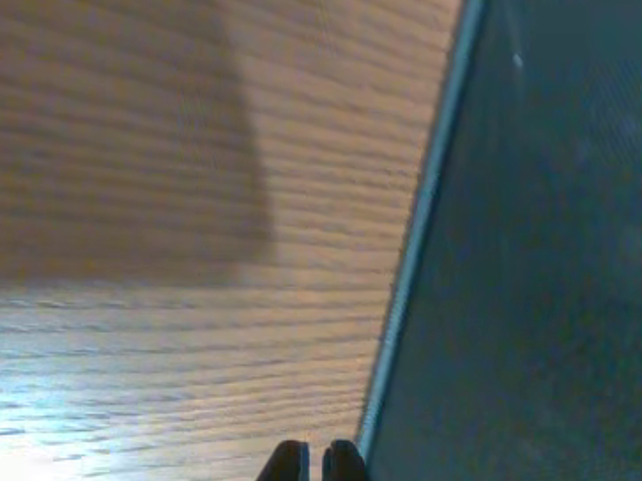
Q: How far apart, point to point, are pixel 191,165 and pixel 349,191 in cm? Format: JSON
A: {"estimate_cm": 3.6}
Q: From this vantage point, how far off is pixel 271,381 in cm? Format: JSON
A: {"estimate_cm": 13.0}
Q: quick check: pixel 313,193 or pixel 43,6 closer to cam? Format: JSON
A: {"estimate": "pixel 43,6"}
Q: Estimate the depth separation of pixel 349,191 relative to pixel 191,165. Give it in cm. Format: JSON
A: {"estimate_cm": 2.1}
Q: Guess how far pixel 533,320 is from the lens. Give it in cm. Format: JSON
A: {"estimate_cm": 11.4}
